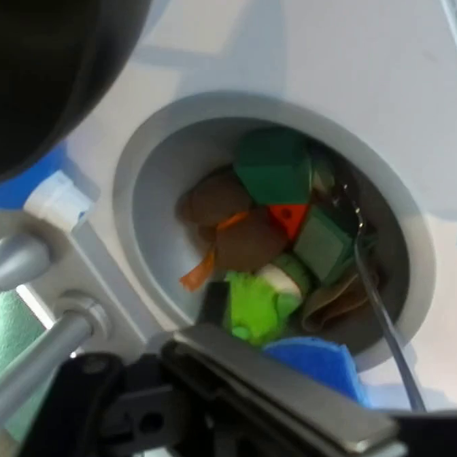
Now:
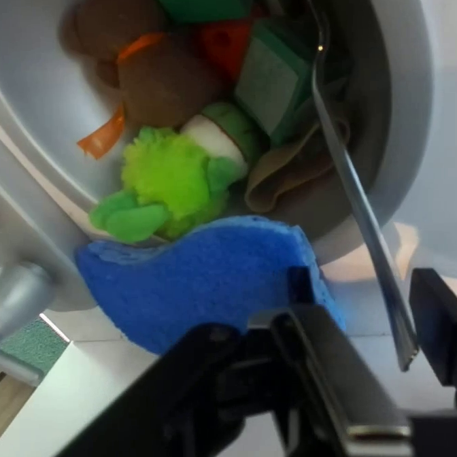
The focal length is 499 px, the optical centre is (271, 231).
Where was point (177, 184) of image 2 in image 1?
[255, 312]
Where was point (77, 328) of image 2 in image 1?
hidden
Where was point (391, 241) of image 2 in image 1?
[411, 356]
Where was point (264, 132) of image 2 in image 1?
[316, 276]
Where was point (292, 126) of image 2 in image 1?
[338, 275]
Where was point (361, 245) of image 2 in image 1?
[389, 359]
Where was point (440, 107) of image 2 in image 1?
[438, 276]
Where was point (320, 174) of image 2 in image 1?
[356, 307]
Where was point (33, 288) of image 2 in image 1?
hidden
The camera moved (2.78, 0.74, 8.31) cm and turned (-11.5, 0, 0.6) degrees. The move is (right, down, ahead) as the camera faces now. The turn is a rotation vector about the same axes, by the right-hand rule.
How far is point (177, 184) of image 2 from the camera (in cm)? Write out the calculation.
Match in image 1: (255, 312)
Lens distortion: small
Corrected for the turn = (255, 312) rotated by (11.5, 0, -0.6) degrees = (256, 211)
Shift in x = 256 - 177 = 79 px
Pixels from centre = 256 - 271 = -15 px
Depth = (focal length · move right - pixels from centre · move ahead) / shift = (499 · 2.78 - (-15) · 8.31) / 79 = (1387.22 - (-124.65)) / 79 = 1511.87 / 79 = 19.1 cm
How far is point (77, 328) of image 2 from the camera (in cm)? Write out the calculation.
Match in image 1: hidden, so can't triangulate
Depth ≈ 30.3 cm
